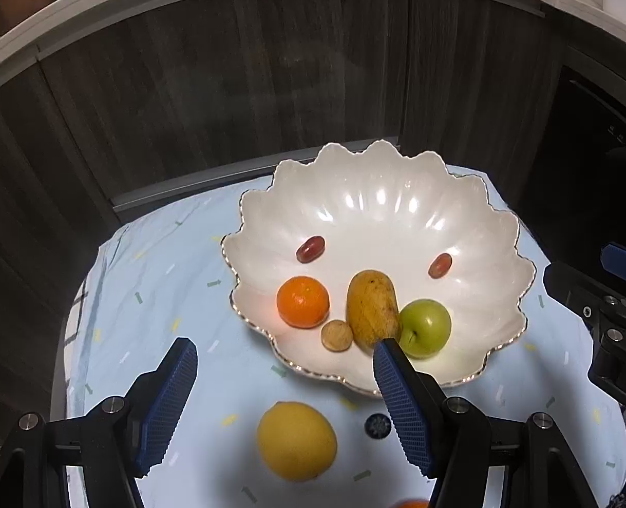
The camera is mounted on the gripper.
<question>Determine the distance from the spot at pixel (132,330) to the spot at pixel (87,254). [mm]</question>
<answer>454</answer>
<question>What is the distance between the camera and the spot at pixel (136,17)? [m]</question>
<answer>0.296</answer>
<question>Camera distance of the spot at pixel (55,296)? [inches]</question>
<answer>25.6</answer>
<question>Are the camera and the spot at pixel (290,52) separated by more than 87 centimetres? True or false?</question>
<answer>false</answer>
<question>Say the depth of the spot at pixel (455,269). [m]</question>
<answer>0.311</answer>
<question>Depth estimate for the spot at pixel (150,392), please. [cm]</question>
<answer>7.4</answer>
